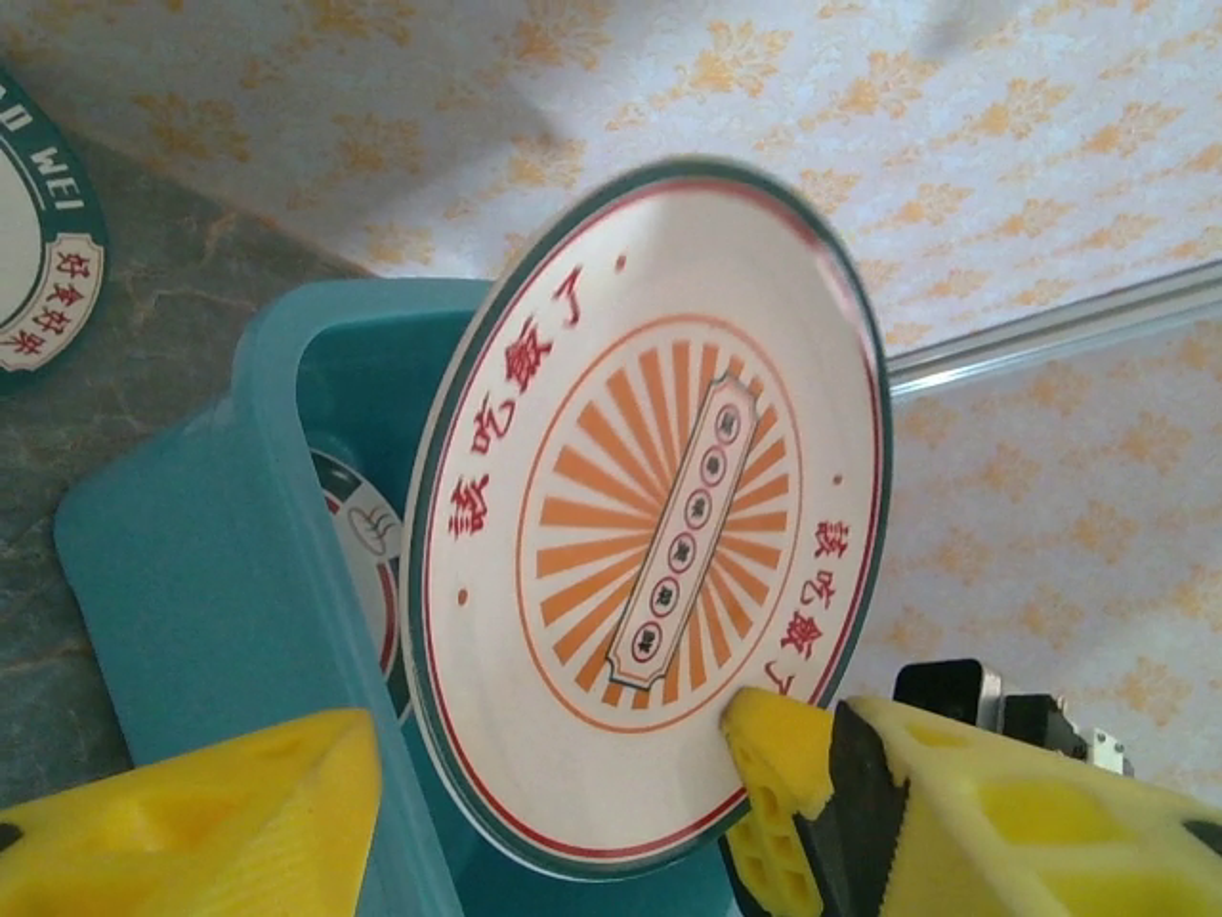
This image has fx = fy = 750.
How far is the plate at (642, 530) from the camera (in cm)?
17.9
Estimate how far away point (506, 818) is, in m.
0.167
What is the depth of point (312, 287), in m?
0.236
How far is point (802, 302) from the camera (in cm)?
21.4
